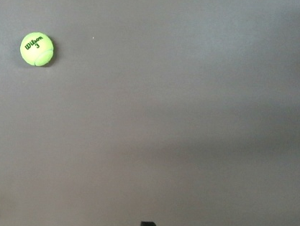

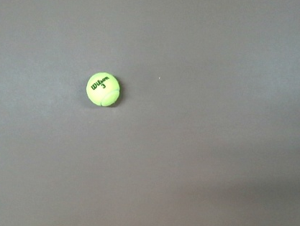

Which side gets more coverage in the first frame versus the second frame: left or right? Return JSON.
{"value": "right"}
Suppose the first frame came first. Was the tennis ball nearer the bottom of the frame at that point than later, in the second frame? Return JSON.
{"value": "no"}
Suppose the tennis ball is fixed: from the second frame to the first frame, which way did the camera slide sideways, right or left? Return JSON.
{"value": "right"}
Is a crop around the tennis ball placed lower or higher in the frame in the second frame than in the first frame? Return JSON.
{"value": "lower"}
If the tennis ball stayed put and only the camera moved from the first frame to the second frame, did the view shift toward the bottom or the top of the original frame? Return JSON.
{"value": "the top"}
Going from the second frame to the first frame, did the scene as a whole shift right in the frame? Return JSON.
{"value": "no"}
